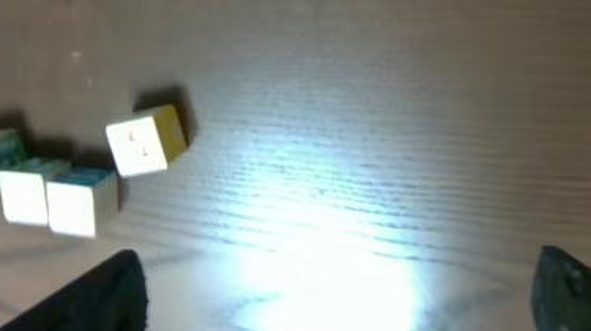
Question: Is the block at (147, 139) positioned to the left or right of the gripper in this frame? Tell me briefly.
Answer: Left.

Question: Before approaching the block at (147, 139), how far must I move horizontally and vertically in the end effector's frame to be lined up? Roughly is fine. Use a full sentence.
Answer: Move the gripper 10 cm to the left and 6 cm down.

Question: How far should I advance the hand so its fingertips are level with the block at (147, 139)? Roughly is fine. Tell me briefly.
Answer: Close to 18 cm.

